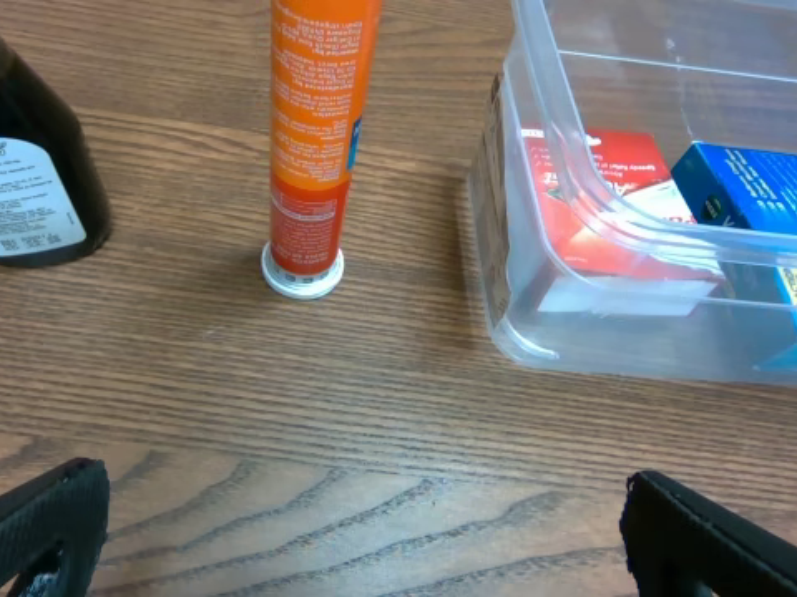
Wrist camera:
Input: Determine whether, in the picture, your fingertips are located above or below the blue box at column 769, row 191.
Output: Below.
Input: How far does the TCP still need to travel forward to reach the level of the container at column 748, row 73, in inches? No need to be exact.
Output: Roughly 8 inches.
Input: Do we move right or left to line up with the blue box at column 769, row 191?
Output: Right.
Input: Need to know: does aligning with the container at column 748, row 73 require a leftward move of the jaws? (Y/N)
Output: N.
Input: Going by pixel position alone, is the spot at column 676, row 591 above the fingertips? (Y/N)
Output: N.
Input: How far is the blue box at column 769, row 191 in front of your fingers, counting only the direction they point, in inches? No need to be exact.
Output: Roughly 7 inches.
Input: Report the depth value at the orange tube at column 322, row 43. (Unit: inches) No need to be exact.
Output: Roughly 5 inches.
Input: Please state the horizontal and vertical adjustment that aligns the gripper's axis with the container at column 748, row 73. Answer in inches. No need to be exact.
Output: Right by 7 inches, up by 2 inches.
